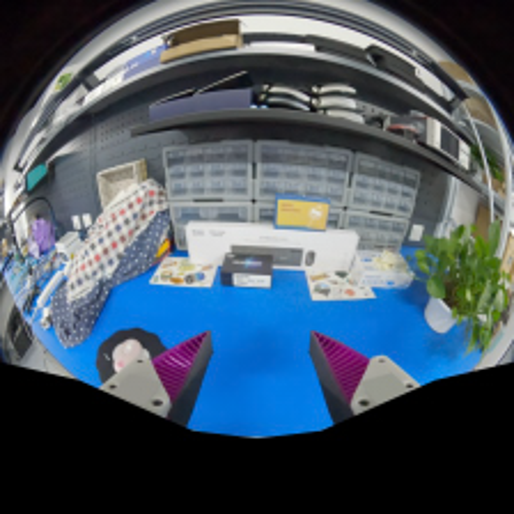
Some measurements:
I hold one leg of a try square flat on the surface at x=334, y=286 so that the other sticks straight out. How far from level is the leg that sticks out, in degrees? 89
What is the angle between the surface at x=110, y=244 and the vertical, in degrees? 21
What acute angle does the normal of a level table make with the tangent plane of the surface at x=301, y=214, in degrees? 2
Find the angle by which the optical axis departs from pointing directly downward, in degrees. 57
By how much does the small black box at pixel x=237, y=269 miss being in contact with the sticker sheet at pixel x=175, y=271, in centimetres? 4
